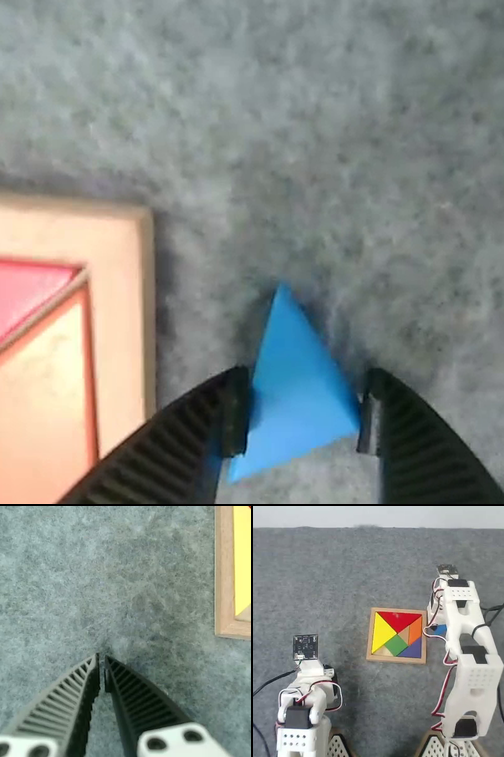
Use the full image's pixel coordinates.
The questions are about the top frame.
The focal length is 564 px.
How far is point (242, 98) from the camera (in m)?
0.10
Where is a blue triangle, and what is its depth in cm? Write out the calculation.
Location: (295, 379)
Opposite edges: (252, 381), (359, 407)
Size in the image = √((359 - 252)² + (407 - 381)²) = 110 px
Physical size ≈ 2.2 cm
Depth = focal length × physical size / size in the image = 564 × 2.2 / 110 = 11.3 cm
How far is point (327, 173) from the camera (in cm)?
10.1
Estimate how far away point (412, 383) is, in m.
0.12
